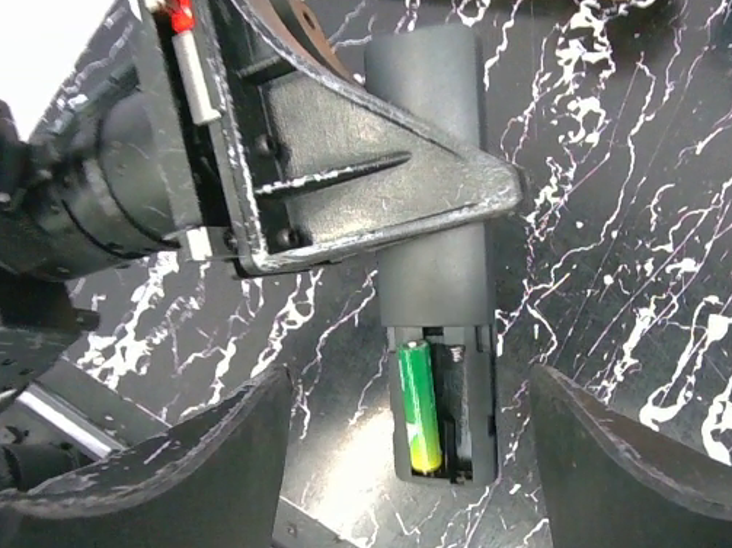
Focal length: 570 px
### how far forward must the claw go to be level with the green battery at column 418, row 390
18 millimeters

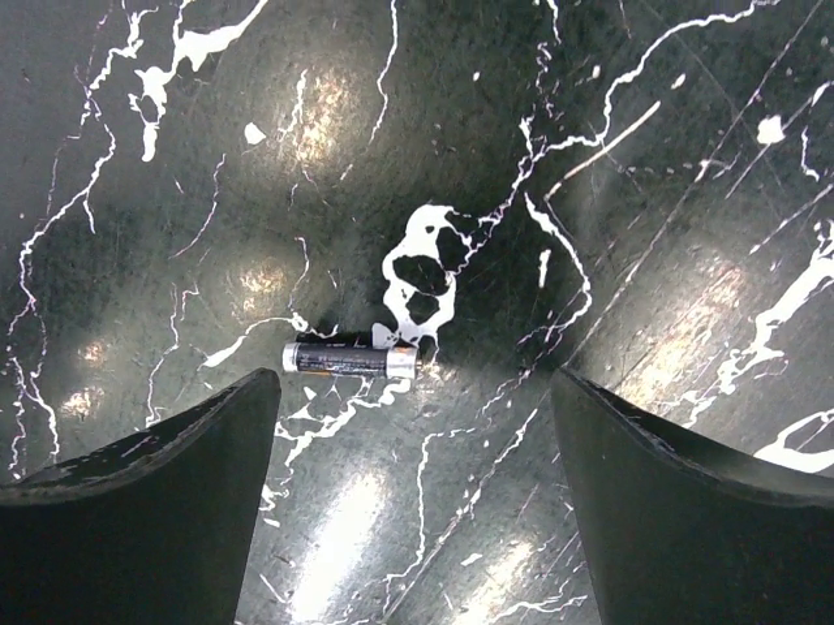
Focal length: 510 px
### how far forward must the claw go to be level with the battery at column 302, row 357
12 millimeters

